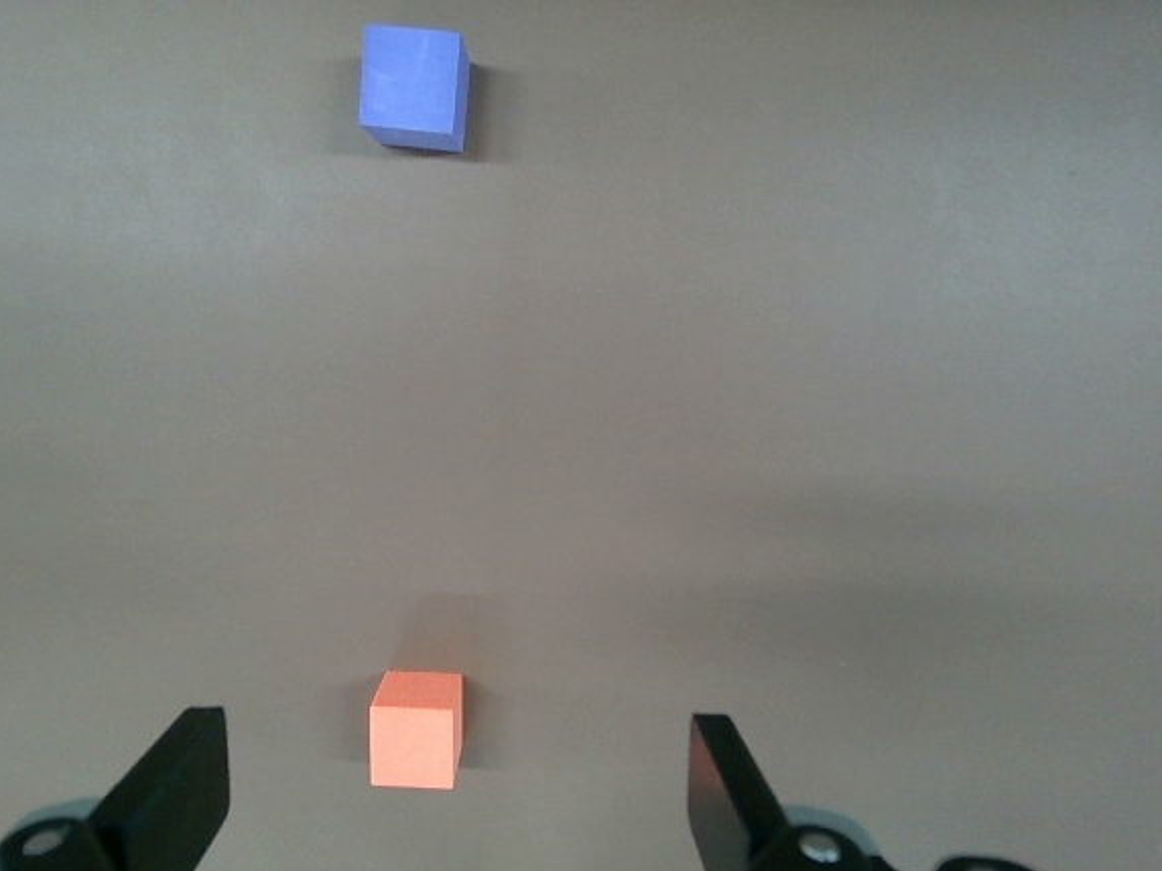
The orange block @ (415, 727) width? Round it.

3 inches

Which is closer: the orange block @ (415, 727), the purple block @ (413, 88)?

the purple block

